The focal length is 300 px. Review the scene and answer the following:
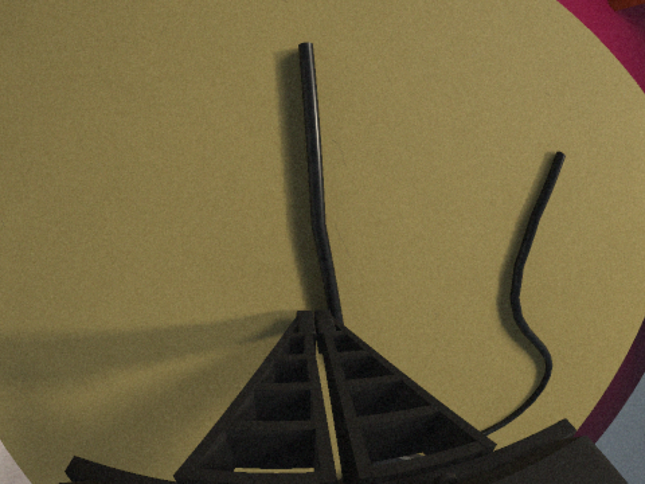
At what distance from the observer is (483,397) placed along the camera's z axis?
0.162 metres

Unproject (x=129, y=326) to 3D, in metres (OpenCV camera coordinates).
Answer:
(-0.094, 0.042, 0.122)

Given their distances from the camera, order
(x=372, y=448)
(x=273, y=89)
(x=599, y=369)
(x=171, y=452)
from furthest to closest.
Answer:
(x=599, y=369) > (x=171, y=452) > (x=273, y=89) > (x=372, y=448)

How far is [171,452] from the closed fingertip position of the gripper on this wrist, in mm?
151

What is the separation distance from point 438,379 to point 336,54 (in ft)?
0.558

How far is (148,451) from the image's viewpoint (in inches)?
5.89

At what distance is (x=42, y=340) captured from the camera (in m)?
0.119

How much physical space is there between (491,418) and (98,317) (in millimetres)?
265

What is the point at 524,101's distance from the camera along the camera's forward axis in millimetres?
113

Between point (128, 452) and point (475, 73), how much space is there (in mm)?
318

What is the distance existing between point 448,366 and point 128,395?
0.613 feet

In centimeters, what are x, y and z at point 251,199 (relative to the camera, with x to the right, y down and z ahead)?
(-2.7, -1.6, 11.3)

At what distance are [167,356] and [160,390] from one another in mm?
28

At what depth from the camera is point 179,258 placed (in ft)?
0.379

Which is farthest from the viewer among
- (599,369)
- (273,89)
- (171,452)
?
(599,369)

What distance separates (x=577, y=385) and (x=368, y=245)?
265 mm

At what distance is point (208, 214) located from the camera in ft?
0.368

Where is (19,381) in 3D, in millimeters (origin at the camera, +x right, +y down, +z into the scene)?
(-231, 111, 125)

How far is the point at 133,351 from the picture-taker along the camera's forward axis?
12.6 cm

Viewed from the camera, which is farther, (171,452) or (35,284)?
(171,452)

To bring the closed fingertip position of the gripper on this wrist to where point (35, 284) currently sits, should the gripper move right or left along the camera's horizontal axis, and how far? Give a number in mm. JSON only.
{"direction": "left", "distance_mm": 154}

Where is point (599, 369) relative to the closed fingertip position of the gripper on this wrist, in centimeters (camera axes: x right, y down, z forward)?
(28.5, 9.0, 6.3)

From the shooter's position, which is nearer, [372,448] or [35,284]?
[372,448]

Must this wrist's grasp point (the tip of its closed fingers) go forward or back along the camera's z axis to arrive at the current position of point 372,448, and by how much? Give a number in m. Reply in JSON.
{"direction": "back", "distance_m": 0.063}

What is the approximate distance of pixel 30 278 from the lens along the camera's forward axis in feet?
0.354

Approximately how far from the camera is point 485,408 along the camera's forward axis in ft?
0.547

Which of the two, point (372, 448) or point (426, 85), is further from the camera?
point (426, 85)
